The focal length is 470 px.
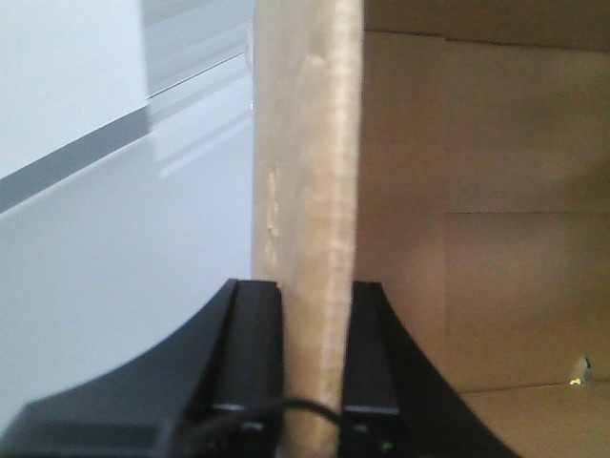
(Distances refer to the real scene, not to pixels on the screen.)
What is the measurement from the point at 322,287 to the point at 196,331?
0.03m

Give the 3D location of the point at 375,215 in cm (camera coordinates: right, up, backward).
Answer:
(5.9, -0.5, -34.1)

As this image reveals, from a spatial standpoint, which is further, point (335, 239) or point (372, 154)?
point (372, 154)

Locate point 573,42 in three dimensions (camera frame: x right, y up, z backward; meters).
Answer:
(0.205, 0.121, -0.348)

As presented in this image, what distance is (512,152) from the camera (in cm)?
34.5

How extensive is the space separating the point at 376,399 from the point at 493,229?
11.75 inches

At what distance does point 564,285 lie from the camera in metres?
0.35

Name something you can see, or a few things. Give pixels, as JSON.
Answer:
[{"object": "pale worktop", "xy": [96, 287]}]

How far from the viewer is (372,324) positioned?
93 millimetres

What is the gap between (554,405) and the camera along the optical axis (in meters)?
0.32

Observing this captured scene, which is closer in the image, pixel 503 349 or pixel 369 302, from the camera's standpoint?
pixel 369 302

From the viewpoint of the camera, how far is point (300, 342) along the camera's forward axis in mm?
86

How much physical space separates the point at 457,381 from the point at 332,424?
0.29 metres

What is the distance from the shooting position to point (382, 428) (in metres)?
0.07

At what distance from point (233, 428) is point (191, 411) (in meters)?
0.01

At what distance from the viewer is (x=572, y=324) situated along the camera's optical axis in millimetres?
348

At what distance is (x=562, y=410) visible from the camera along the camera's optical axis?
1.053ft
